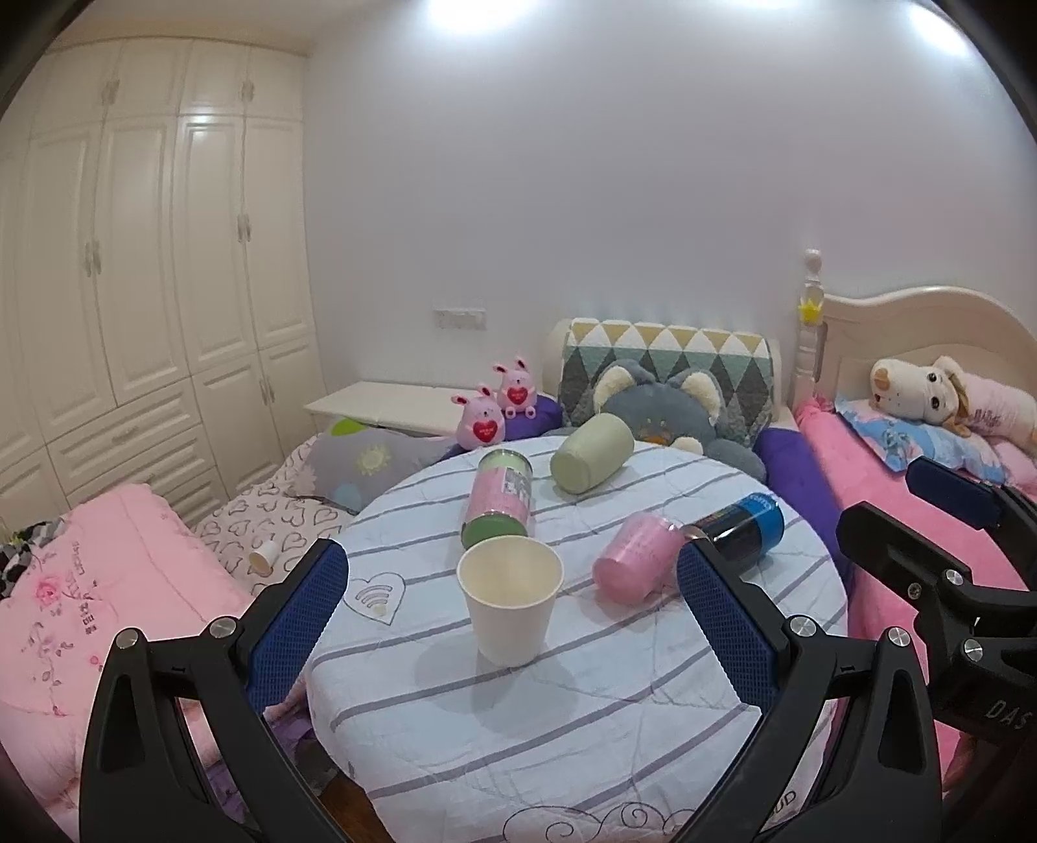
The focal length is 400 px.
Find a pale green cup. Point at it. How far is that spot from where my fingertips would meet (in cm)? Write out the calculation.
Where the fingertips would meet: at (509, 530), depth ≈ 13.1 cm
Pale green cup: at (591, 452), depth ≈ 48.3 cm
Forward = object depth − fingertip depth = 48.3 − 13.1 = 35.2 cm
Right of the fingertips ≈ 10.0 cm
Down from the fingertips ≈ -0.3 cm
Total distance = √(forward² + right² + down²) = √(35.2² + 10.0² + (-0.3)²) = 36.6 cm
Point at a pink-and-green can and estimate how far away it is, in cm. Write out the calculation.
Position in the image: (498, 505)
Edges: (469, 497), (531, 500)
Size in pixels = √((531 − 469)² + (500 − 497)²) = 62 px
Real size ≈ 6.3 cm
Distance from the camera = focal length × real size / size in pixels = 400 × 6.3 / 62 = 40.6 cm
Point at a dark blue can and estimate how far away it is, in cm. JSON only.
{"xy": [745, 532], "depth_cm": 31.4}
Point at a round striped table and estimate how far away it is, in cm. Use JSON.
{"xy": [582, 714], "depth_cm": 22.3}
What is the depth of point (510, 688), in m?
0.25
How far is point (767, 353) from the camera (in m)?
1.01
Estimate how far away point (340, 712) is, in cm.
21.9
